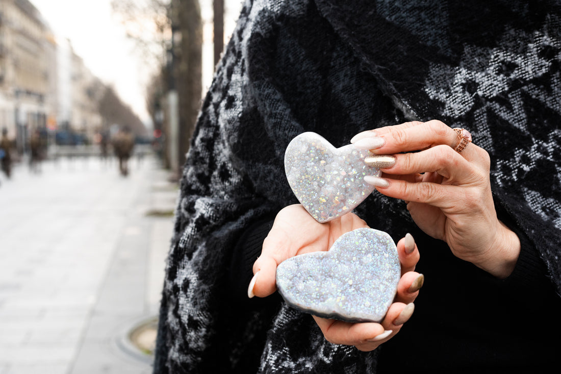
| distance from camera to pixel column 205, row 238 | 80 cm. |
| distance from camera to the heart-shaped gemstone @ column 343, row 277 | 57 cm. |
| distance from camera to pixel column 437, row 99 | 69 cm. |
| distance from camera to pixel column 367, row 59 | 71 cm. |
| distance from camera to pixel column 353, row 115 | 72 cm. |
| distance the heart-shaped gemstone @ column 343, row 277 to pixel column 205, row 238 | 26 cm. |
